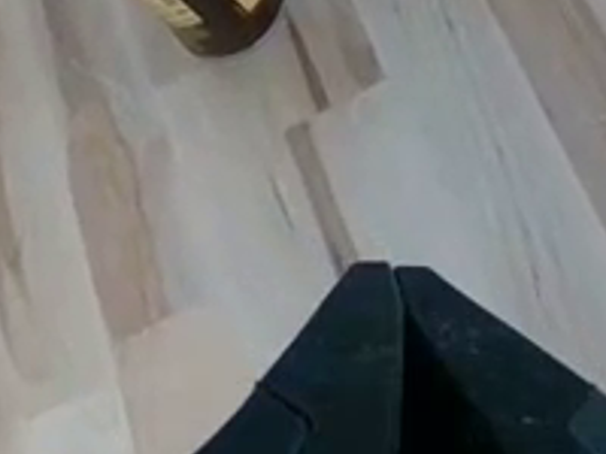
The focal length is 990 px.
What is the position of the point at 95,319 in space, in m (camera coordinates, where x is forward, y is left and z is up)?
(0.372, 0.078, -0.034)

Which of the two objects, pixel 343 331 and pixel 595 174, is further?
pixel 595 174

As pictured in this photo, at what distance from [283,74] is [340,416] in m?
0.31

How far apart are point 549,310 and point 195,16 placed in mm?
157

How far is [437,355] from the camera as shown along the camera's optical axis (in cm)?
8.3

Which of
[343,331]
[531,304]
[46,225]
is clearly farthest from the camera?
[46,225]

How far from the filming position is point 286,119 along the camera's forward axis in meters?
0.36

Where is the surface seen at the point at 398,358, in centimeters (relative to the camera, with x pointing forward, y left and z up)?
(8.3, -0.8, -1.1)

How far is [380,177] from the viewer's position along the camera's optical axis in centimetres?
34.4

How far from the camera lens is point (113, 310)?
37.0 cm

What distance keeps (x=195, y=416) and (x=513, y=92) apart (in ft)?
0.51

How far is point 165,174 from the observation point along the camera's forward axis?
0.38 m

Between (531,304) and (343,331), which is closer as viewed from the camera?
(343,331)

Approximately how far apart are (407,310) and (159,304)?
0.28 meters

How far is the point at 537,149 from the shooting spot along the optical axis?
0.33 meters

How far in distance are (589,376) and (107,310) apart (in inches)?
6.86

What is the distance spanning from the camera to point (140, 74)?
393 millimetres

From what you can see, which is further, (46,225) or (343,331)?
(46,225)

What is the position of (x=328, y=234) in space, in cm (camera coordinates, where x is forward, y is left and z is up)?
(34.6, -0.9, -0.2)

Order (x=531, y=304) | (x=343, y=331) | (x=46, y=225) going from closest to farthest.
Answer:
(x=343, y=331), (x=531, y=304), (x=46, y=225)

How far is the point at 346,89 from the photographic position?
357 millimetres

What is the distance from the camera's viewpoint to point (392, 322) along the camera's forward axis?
8.9cm

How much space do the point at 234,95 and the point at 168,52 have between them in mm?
38
